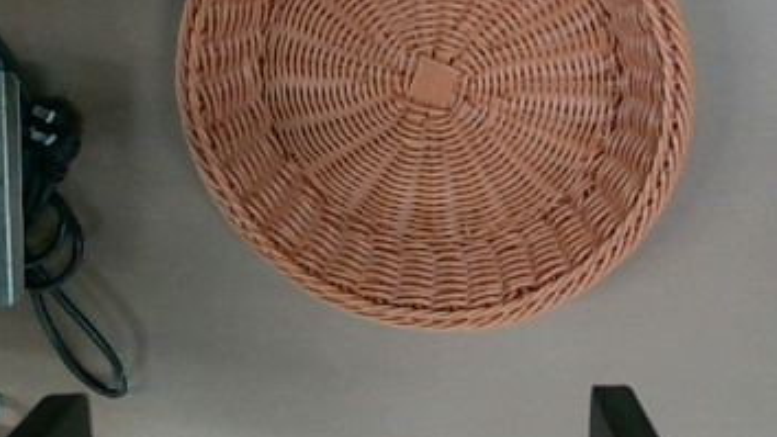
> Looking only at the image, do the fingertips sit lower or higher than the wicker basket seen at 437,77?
Lower
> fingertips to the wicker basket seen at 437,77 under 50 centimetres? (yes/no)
Yes
